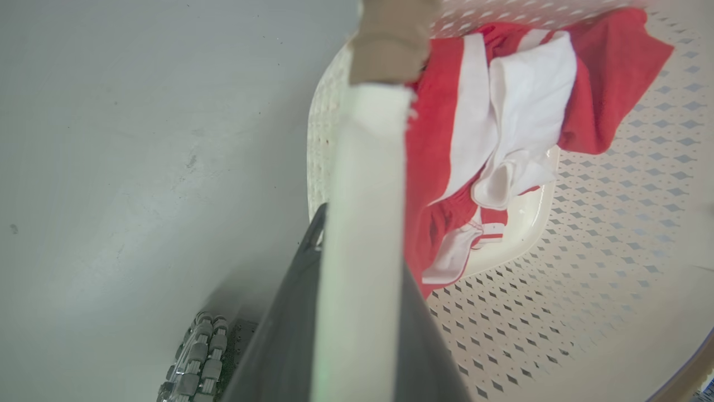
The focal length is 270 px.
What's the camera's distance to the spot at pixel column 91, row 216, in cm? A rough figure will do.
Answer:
Close to 36 centimetres.
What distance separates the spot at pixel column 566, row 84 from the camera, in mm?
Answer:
164 millimetres, roughly.
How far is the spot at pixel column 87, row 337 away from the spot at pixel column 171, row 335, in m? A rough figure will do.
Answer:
Approximately 0.12 metres.
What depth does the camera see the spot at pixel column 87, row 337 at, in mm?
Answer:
Around 382 millimetres.
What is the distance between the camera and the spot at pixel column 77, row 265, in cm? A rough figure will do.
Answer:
I'd say 36 centimetres.
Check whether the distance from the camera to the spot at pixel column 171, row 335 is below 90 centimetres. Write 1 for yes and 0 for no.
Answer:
1
